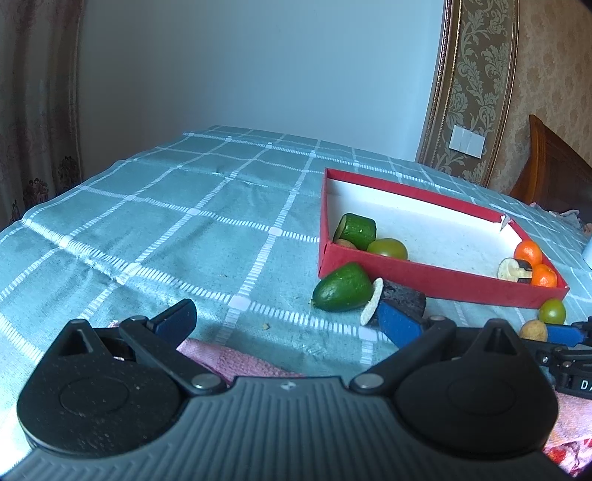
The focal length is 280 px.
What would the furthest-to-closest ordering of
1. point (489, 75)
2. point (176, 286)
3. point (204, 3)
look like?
1. point (489, 75)
2. point (204, 3)
3. point (176, 286)

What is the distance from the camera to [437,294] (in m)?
0.212

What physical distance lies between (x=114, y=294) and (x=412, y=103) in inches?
38.56

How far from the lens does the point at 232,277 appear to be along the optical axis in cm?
20.4

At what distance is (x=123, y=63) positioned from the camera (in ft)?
2.102

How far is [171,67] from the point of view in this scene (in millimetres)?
690

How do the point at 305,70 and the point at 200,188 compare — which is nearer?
the point at 200,188

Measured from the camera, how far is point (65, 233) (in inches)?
7.81

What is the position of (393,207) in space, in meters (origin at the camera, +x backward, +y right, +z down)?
(-0.358, 0.132, -0.044)

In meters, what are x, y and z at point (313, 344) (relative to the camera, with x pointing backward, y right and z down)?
(-0.162, 0.011, 0.064)

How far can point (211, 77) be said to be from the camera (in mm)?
730

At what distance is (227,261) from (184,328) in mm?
106

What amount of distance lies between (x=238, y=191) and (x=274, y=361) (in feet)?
0.776

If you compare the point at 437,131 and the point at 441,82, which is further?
the point at 437,131

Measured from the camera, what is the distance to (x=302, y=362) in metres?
0.151

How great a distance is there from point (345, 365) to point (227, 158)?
381 mm

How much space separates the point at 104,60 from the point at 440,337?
1080 mm

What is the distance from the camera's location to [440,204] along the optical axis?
361mm

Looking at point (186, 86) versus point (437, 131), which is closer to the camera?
point (186, 86)

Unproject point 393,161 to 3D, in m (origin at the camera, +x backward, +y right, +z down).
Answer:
(-0.633, 0.241, -0.194)

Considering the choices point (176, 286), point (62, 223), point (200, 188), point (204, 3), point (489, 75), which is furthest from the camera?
point (489, 75)

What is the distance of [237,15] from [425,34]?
62.1 centimetres

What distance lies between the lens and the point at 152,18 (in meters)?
0.581
